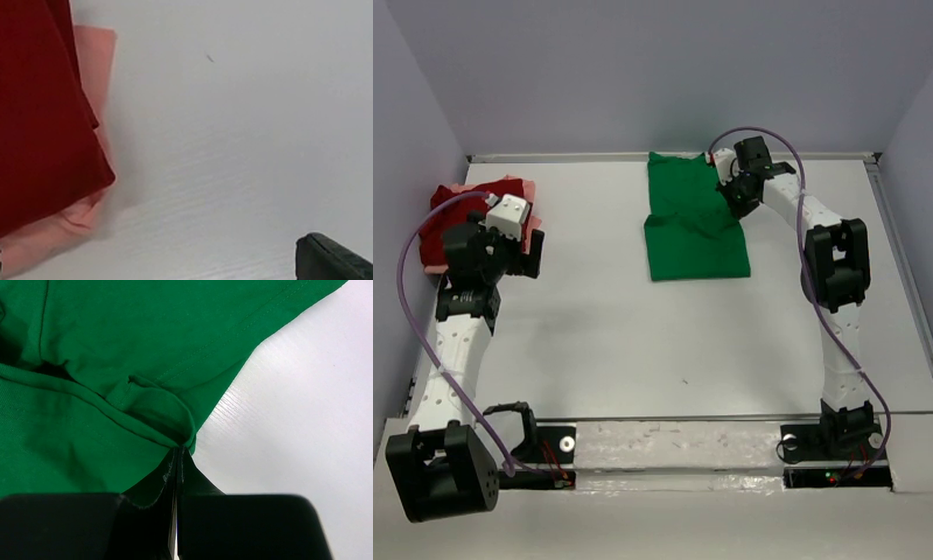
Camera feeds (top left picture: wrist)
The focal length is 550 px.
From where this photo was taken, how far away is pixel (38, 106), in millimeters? Its depth is about 304 mm.
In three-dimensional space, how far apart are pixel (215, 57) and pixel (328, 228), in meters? I'd say 0.134 m.
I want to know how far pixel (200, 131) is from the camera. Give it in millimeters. Its depth is about 355 mm.
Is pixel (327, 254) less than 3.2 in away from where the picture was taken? no
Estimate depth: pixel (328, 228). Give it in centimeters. It's roughly 32.2 cm from the lens.
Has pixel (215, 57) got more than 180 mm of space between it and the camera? yes
